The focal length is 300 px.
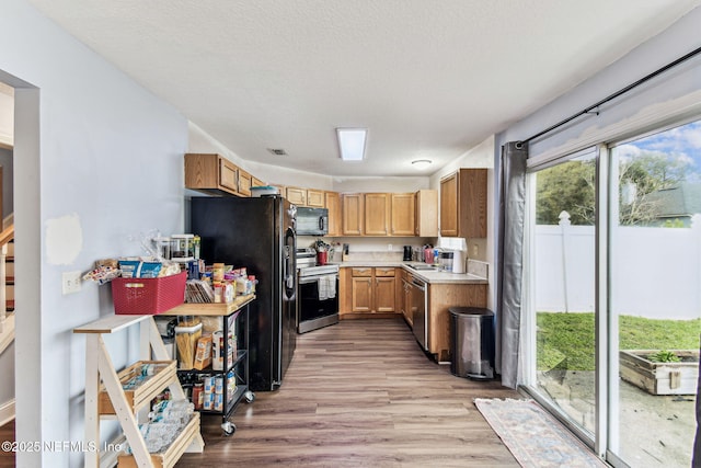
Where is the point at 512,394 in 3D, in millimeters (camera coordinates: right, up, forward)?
(1446, -1431, 2672)

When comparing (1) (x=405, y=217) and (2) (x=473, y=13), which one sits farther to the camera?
(1) (x=405, y=217)

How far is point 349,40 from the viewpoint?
1616 mm

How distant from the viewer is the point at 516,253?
2674mm

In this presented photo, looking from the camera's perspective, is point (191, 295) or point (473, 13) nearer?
point (473, 13)

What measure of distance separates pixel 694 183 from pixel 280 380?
3159mm

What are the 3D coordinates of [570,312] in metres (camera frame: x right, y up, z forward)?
(1.71, -0.61, 2.33)

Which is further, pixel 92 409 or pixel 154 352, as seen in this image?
pixel 154 352

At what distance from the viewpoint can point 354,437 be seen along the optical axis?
6.81ft

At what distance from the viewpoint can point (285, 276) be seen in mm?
2941

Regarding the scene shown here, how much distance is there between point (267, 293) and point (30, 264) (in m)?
1.61

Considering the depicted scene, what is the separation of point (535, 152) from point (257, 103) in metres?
2.37

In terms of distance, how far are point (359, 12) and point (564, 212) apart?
2121mm

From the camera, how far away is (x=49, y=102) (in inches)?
58.3

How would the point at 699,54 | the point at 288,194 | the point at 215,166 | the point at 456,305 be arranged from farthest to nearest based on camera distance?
the point at 288,194
the point at 456,305
the point at 215,166
the point at 699,54

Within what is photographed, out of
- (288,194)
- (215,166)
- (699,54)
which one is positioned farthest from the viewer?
(288,194)

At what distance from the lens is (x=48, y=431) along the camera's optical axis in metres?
1.46

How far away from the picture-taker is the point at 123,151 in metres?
1.96

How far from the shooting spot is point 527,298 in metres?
2.74

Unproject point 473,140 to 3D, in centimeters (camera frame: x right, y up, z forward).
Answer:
(140, 106, 339)

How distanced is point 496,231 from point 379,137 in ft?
5.18

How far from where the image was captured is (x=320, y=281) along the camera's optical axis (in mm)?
4516

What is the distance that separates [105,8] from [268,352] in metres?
2.57
